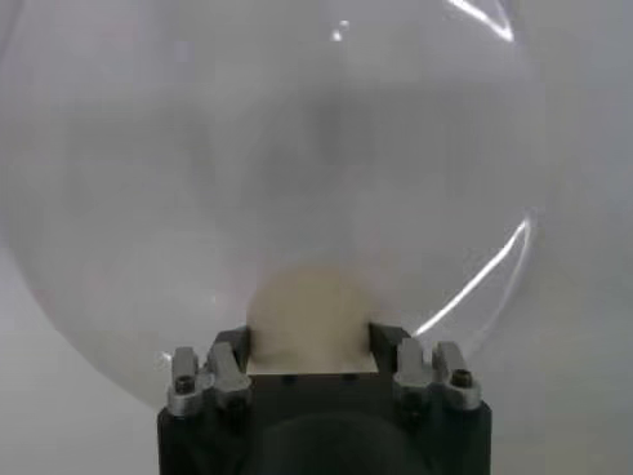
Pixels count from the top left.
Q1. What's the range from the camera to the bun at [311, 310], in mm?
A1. The depth is 228 millimeters.

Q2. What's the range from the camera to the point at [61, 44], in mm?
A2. The depth is 228 millimeters.

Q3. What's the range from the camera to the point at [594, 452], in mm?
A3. The depth is 288 millimeters.

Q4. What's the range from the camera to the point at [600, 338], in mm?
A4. The depth is 288 millimeters.

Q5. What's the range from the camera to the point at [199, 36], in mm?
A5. The depth is 248 millimeters.

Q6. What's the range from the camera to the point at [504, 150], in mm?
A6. The depth is 267 millimeters.

